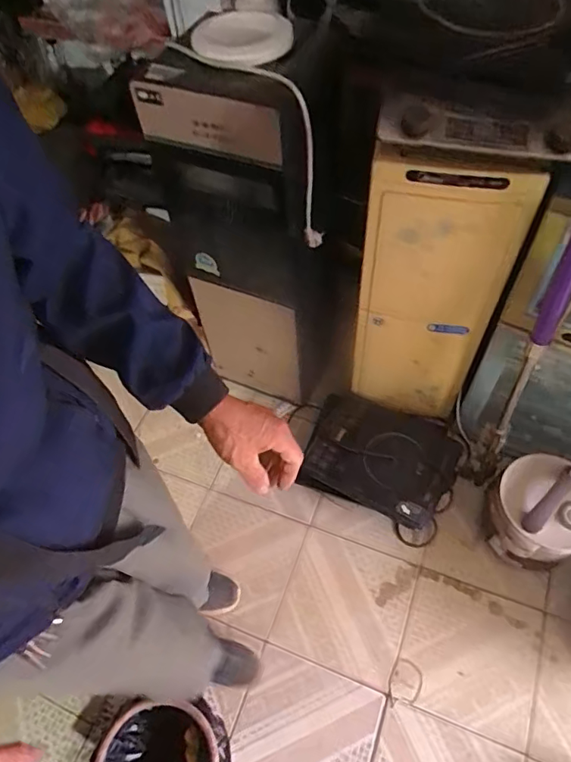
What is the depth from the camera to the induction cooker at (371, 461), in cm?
141.3
